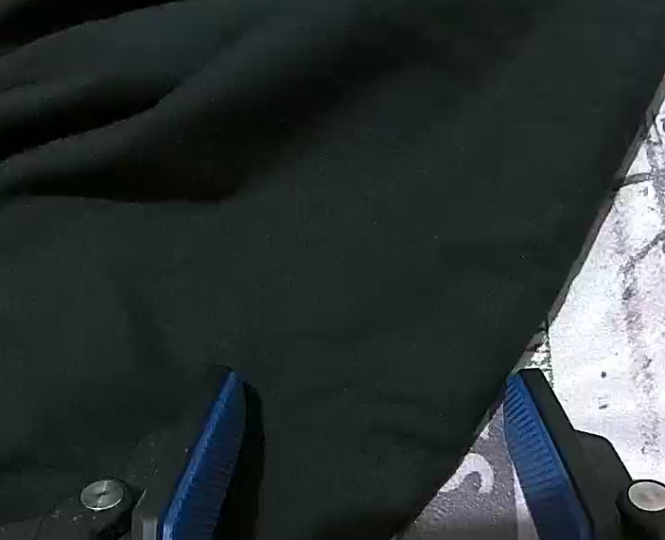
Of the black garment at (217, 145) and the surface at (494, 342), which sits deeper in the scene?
black garment at (217, 145)

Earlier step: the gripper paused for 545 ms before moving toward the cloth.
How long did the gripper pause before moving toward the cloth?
The gripper paused for 545 ms.

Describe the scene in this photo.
A large piece of black cloth covers most of the view, with soft folds at the upper left. Two blue-padded gripper fingers reach in from the bottom edge. A marked white and grey surface shows along the right side.

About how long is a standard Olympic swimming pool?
50 metres

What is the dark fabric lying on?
It is lying on a surface with a white and grey pattern with dark marks.

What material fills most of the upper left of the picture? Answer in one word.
Fabric

